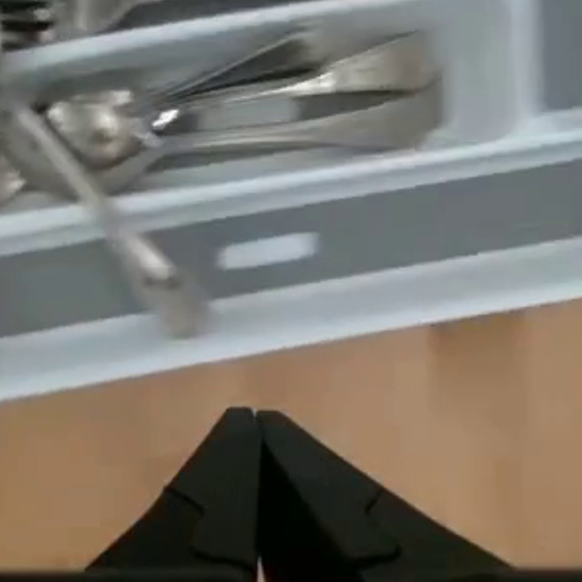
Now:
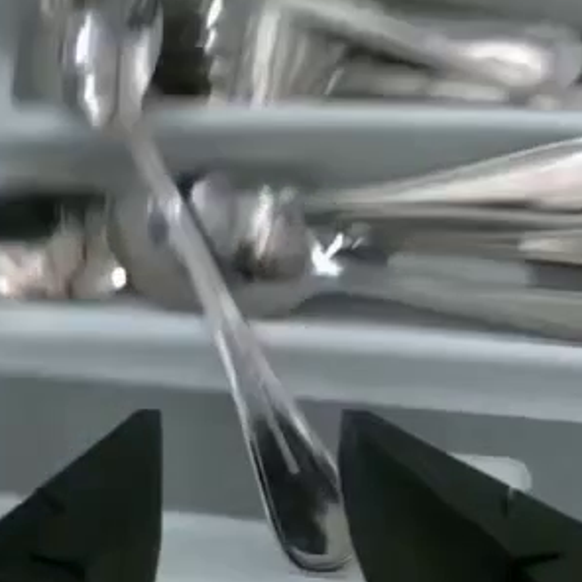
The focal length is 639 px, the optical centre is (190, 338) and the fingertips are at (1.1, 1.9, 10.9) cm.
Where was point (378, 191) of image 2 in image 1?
[180, 81]
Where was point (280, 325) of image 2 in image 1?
[131, 197]
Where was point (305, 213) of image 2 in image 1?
[133, 108]
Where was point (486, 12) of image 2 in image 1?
out of view
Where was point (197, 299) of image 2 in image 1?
[74, 192]
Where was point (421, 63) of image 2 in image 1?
out of view
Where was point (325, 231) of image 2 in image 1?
[150, 116]
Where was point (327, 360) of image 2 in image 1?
[167, 212]
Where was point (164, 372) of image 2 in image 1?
[67, 237]
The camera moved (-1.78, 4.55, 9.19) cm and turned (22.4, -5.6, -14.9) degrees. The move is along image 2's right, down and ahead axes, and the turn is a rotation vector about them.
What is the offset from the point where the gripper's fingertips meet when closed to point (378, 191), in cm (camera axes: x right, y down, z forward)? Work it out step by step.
Same point in image 1: (180, 81)
Lens distortion: small
Without the rotation = (180, 81) rotated by (-22.4, 5.6, 14.9) degrees = (272, 354)
Shift in y = 354 - 191 = 163 px
Pixels from centre = 354 - 338 = 16 px
Depth = (focal length * move down - pixels from centre * move ahead) / shift = (639 * 4.55 - 16 * 9.19) / 163 = (2907.45 - 147.04) / 163 = 2760.41 / 163 = 16.9 cm
Right of the camera = (x - centre x) * depth / focal length = (378 - 190) * 16.9 / 639 = 5.0 cm
Down from the camera = (y - centre y) * depth / focal length = (191 - 338) * 16.9 / 639 = -3.9 cm
From the fingertips = (right, down, depth) - fingertips = (5.0, -3.9, 16.9) - (1.1, 1.9, 10.9) = (3.9, -5.8, 6.0) cm
If I closed now, would that point be between the fingertips? no
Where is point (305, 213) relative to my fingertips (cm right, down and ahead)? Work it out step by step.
Same point in image 1: (133, 108)
Lens distortion: small
Without the rotation = (133, 108) rotated by (-22.4, 5.6, 14.9) degrees = (223, 366)
Shift in y = 366 - 213 = 153 px
Pixels from centre = 366 - 338 = 28 px
Depth = (focal length * move down - pixels from centre * move ahead) / shift = (639 * 4.55 - 28 * 9.19) / 153 = (2907.45 - 257.32) / 153 = 2650.13 / 153 = 17.3 cm
Right of the camera = (x - centre x) * depth / focal length = (305 - 190) * 17.3 / 639 = 3.1 cm
Down from the camera = (y - centre y) * depth / focal length = (213 - 338) * 17.3 / 639 = -3.4 cm
From the fingertips = (right, down, depth) - fingertips = (3.1, -3.4, 17.3) - (1.1, 1.9, 10.9) = (2.0, -5.3, 6.4) cm
If I closed now, would that point be between the fingertips? no
